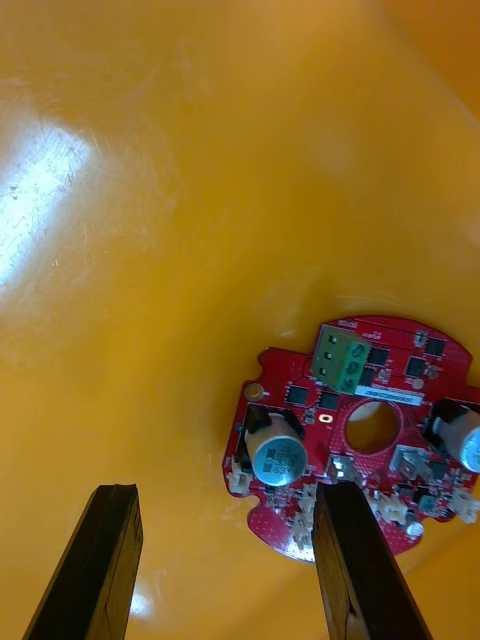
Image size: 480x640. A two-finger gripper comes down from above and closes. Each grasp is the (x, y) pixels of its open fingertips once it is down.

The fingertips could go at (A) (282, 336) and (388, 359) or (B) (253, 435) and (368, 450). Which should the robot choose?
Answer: A

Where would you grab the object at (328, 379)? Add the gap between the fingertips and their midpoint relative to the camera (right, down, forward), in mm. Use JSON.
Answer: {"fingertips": [[284, 343], [381, 366]], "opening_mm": 32, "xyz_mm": [31, 14, 118]}

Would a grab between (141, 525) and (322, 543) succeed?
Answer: No

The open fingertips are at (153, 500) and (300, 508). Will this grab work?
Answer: No

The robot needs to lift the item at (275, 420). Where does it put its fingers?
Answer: [[216, 406], [309, 475]]

